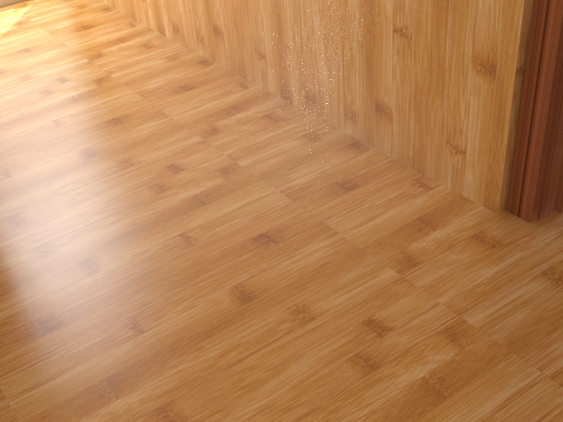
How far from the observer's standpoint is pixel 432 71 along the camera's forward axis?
1.84 metres

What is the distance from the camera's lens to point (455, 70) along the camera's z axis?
1777 mm

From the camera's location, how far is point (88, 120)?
2403 millimetres

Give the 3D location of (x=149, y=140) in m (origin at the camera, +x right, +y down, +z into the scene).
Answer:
(-0.40, -0.21, 2.27)

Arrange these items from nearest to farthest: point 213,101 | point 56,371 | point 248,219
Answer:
point 56,371 → point 248,219 → point 213,101

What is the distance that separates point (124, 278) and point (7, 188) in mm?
590

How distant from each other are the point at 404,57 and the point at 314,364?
838 millimetres

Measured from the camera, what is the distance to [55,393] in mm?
1437

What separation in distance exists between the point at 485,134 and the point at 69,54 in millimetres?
1757

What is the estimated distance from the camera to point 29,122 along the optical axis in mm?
2423

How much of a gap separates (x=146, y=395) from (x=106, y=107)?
51.1 inches

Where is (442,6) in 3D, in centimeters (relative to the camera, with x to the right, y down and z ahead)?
(36, -46, 173)

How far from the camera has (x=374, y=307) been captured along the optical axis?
159 cm

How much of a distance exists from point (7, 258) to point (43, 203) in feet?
0.80

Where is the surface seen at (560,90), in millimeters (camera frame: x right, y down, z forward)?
(583, -252, 1630)

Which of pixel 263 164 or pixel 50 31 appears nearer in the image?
pixel 263 164

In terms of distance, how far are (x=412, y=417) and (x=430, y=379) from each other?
0.32 ft

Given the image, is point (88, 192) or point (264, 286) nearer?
point (264, 286)

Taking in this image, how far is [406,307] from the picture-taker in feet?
5.21

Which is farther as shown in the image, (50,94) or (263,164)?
(50,94)

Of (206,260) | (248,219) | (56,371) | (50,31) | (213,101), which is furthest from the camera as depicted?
(50,31)

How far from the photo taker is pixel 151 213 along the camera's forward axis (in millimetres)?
1936

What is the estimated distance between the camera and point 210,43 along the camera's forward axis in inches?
106
